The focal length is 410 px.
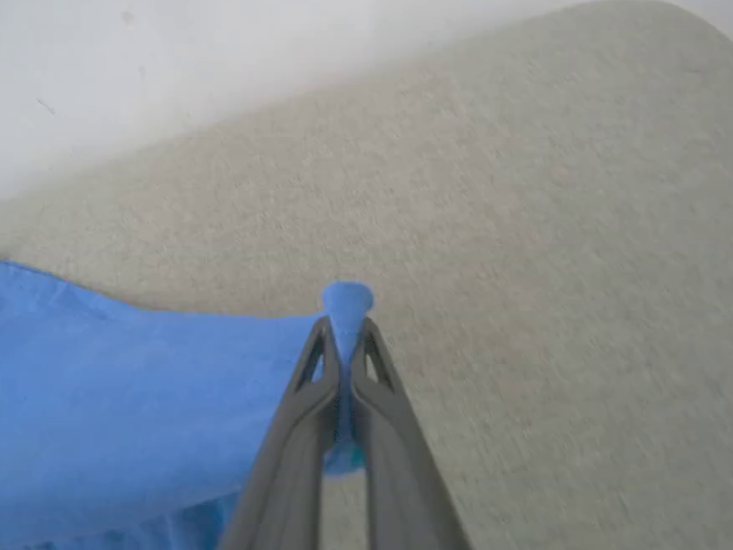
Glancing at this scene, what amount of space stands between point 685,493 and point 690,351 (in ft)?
0.201

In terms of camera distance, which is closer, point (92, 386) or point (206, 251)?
point (92, 386)

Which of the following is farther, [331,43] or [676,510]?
[331,43]

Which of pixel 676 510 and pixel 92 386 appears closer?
pixel 676 510

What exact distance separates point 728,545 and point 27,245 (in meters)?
0.438

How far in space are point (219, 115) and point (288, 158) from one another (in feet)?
0.731

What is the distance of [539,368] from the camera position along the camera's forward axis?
193 millimetres

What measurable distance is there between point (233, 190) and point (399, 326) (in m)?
0.153

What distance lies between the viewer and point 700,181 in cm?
23.3

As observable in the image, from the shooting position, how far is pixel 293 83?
1.454ft

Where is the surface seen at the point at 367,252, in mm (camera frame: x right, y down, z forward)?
(0, -13, 235)

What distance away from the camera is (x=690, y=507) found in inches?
6.47

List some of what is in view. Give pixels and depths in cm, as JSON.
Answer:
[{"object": "white wall", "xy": [65, 78], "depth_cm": 37.2}]

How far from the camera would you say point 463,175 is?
254 mm

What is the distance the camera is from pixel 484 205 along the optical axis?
0.787 feet

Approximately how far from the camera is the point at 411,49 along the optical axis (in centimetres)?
44.7

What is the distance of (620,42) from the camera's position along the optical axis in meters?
0.302

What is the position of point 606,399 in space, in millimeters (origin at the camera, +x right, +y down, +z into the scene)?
(106, 55, 185)
